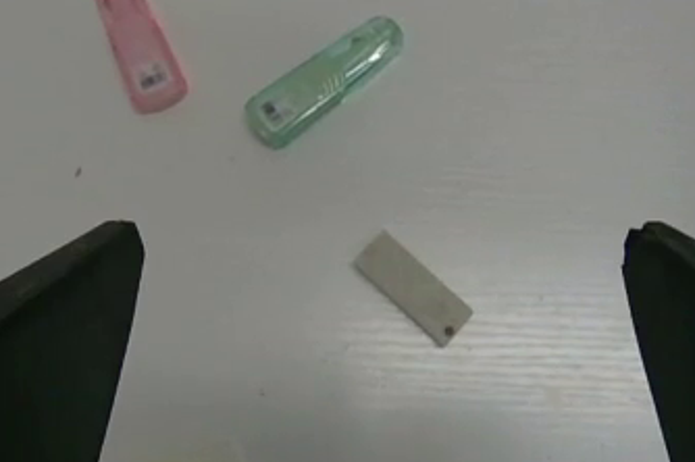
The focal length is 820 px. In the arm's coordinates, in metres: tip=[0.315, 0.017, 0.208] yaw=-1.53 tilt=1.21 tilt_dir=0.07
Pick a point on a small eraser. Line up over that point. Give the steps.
Small eraser: pixel (413, 290)
Going straight down, the gripper lands at: (415, 344)
Error right in the picture ~ -0.001 m
Error up in the picture ~ 0.023 m
Picture right, in the arm's axes = (cos(yaw), sin(yaw)) = (cos(-1.53), sin(-1.53)) = (0.041, -0.999)
Picture up, in the arm's axes = (-sin(yaw), cos(yaw)) = (0.999, 0.041)
Move = error right * picture right + error up * picture up = -0.001 * (0.041, -0.999) + 0.023 * (0.999, 0.041) = (0.023, 0.002) m
Target = tip + move = (0.315, 0.017) + (0.023, 0.002) = (0.338, 0.019) m
Length of the move = sqrt(0.023**2 + 0.002**2) = 0.023 m
Lined up already (within 0.02 m)? 0.023 >= 0.02, so no
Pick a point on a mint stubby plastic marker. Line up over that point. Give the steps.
Mint stubby plastic marker: pixel (325, 82)
Going straight down, the gripper lands at: (415, 344)
Error right in the picture ~ -0.041 m
Error up in the picture ~ 0.120 m
Picture right, in the arm's axes = (cos(yaw), sin(yaw)) = (cos(-1.53), sin(-1.53)) = (0.041, -0.999)
Picture up, in the arm's axes = (-sin(yaw), cos(yaw)) = (0.999, 0.041)
Move = error right * picture right + error up * picture up = -0.041 * (0.041, -0.999) + 0.120 * (0.999, 0.041) = (0.118, 0.046) m
Target = tip + move = (0.315, 0.017) + (0.118, 0.046) = (0.433, 0.063) m
Length of the move = sqrt(0.118**2 + 0.046**2) = 0.127 m
Lined up already (within 0.02 m)? 0.127 >= 0.02, so no
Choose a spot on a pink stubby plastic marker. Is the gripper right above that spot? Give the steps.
Pink stubby plastic marker: pixel (138, 34)
Going straight down, the gripper lands at: (415, 344)
Error right in the picture ~ -0.133 m
Error up in the picture ~ 0.148 m
Picture right, in the arm's axes = (cos(yaw), sin(yaw)) = (cos(-1.53), sin(-1.53)) = (0.041, -0.999)
Picture up, in the arm's axes = (-sin(yaw), cos(yaw)) = (0.999, 0.041)
Move = error right * picture right + error up * picture up = -0.133 * (0.041, -0.999) + 0.148 * (0.999, 0.041) = (0.142, 0.139) m
Target = tip + move = (0.315, 0.017) + (0.142, 0.139) = (0.457, 0.156) m
Length of the move = sqrt(0.142**2 + 0.139**2) = 0.199 m
Lined up (within 0.02 m)? 0.199 >= 0.02, so no
